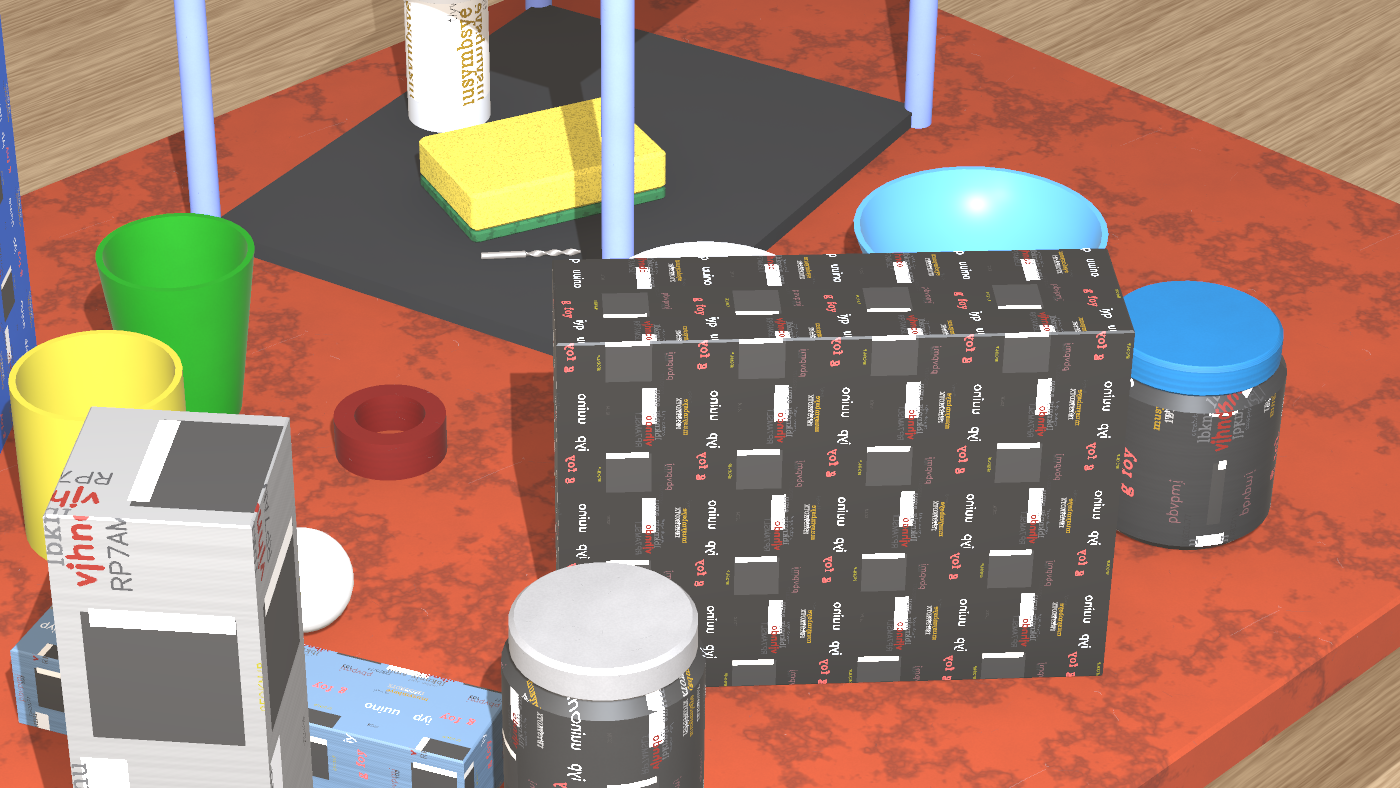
What's the distance between the spot at pixel x=556, y=501 and the sponge at x=530, y=170? Round it.
~1 ft
Work out whether the sponge at x=530, y=170 or the jar at x=603, y=682 is the more distant one.
The sponge
need distance the spot at pixel x=623, y=53 to the spot at pixel x=1175, y=545
Round it.
~1 ft
What is the Euclidean distance between the spot at pixel x=954, y=8 and the spot at pixel x=191, y=395? Round it.
~8 ft
